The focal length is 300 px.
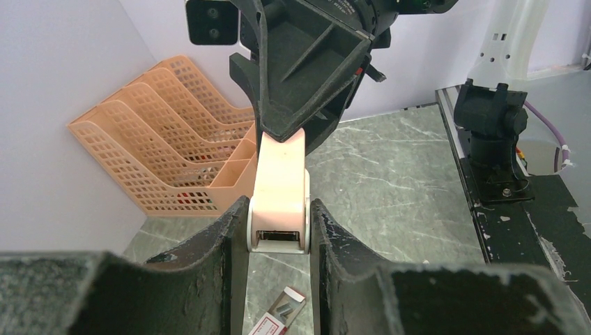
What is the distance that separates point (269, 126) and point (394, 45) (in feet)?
2.162

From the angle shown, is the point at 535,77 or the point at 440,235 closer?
the point at 440,235

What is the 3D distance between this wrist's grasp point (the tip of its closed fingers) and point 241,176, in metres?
0.451

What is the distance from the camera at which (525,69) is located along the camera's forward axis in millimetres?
399

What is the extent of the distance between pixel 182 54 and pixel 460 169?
2.407 ft

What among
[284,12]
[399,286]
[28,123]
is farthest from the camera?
[28,123]

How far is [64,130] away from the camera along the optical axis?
0.604 metres

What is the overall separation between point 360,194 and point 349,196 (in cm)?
2.1

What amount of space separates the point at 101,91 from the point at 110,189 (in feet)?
0.747

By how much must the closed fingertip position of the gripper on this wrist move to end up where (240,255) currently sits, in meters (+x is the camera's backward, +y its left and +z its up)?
(0.044, 0.013, -0.013)

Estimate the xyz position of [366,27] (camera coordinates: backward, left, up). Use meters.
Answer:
(-0.213, -0.051, 0.101)

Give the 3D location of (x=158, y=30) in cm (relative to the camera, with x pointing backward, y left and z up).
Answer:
(-78.4, 35.8, 36.5)

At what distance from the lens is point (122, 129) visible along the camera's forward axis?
0.682 meters

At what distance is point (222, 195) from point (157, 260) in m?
0.534

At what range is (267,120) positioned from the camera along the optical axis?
148 millimetres

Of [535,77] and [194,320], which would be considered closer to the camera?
[194,320]

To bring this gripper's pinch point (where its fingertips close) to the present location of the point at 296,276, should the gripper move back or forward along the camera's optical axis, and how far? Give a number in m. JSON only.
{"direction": "forward", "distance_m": 0.329}

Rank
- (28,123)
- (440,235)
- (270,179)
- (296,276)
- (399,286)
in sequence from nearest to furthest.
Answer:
1. (399,286)
2. (270,179)
3. (440,235)
4. (296,276)
5. (28,123)

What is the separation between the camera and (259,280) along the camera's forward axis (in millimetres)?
495

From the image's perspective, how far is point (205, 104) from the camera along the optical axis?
867 millimetres

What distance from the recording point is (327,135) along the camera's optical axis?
217 mm

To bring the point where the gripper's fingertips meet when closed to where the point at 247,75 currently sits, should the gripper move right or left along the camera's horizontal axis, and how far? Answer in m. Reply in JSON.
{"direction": "left", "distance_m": 0.028}

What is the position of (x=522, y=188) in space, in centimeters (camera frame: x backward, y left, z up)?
(-44.5, -34.0, -2.9)

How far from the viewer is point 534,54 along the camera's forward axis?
0.657 m

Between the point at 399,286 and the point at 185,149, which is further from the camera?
the point at 185,149

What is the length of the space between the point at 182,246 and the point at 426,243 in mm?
433

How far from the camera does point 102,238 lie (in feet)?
2.116
